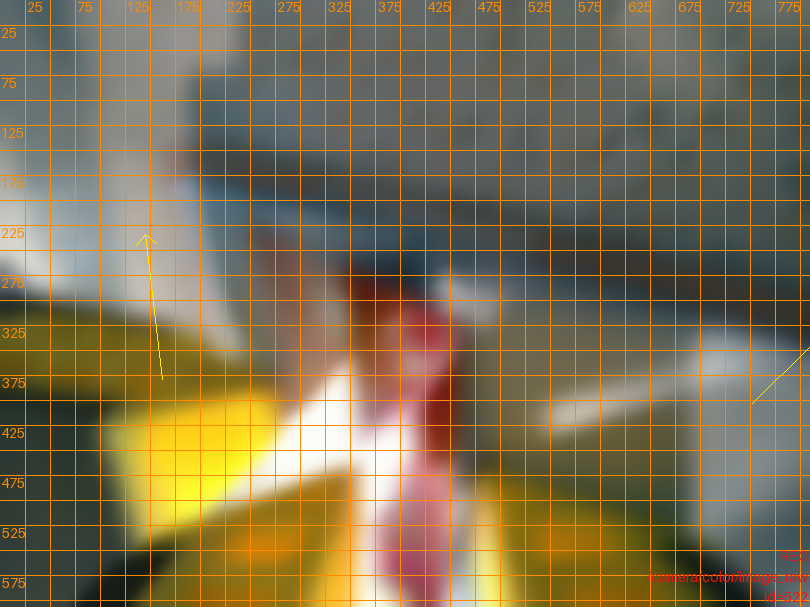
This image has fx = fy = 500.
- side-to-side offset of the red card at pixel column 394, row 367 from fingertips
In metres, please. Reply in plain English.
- It comes to 0.004 m to the left.
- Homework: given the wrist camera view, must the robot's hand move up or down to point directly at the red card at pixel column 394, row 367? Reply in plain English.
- Up in the wrist-cam view.
